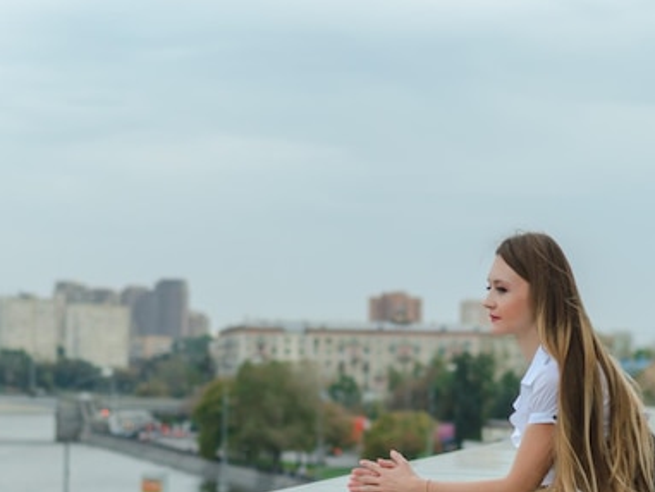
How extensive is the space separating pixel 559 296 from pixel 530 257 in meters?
0.12

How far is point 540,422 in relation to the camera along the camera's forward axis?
3734 mm

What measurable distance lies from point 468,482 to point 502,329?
0.47 m

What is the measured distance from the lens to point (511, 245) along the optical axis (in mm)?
3777

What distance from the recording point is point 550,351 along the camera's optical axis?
11.9 feet

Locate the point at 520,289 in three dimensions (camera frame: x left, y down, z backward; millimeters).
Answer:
(-468, 106, -3745)

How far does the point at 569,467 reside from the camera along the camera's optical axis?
11.8ft

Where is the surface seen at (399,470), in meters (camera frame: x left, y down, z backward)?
(-0.19, 0.59, -4.06)

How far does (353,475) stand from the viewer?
415 centimetres

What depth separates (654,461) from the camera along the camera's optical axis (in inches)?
140

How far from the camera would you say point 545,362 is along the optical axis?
3.68 m

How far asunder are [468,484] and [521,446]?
0.26 metres

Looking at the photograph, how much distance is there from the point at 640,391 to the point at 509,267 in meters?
0.49

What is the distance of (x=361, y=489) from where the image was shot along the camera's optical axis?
4.09m

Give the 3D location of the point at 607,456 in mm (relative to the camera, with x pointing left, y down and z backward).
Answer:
(-652, 490, -3597)

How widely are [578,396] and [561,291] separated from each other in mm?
263

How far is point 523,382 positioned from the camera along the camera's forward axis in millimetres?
3696

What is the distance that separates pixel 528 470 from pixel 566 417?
0.87ft
